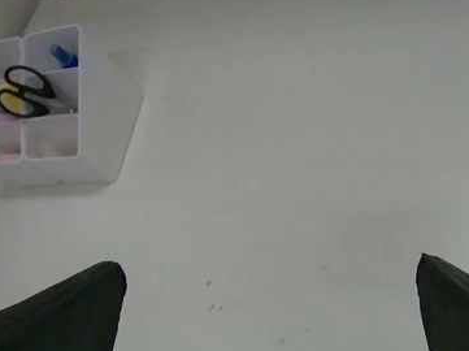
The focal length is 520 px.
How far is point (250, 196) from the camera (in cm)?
57.5
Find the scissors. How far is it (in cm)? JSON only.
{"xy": [26, 82], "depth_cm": 64.4}
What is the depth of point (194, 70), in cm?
69.8
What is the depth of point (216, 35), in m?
0.713
